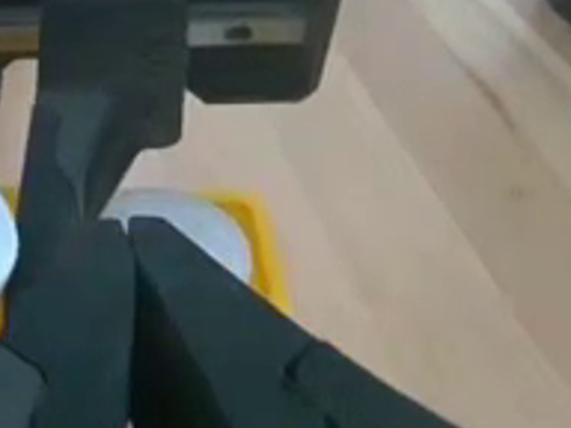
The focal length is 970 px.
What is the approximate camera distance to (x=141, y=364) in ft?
0.29

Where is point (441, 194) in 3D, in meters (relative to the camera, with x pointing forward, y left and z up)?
(0.374, -0.053, 0.008)

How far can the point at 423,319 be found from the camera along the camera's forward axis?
0.33m

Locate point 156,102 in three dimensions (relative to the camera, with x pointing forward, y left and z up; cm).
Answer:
(22.0, 2.9, 2.5)

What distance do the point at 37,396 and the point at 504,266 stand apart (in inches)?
11.79

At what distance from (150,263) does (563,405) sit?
0.796 ft

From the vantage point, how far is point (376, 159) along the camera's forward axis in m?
0.38

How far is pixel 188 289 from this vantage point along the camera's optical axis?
87mm

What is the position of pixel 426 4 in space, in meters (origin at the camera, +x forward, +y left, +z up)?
(0.476, -0.064, 0.099)

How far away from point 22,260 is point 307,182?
0.633 ft

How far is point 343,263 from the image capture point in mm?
340

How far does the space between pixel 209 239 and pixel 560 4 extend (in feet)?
0.97

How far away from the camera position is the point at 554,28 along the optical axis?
475 mm

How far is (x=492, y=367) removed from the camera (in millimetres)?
318

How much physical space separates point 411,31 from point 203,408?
15.67 inches

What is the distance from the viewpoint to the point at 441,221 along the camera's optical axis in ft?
1.19

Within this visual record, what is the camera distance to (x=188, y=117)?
384mm
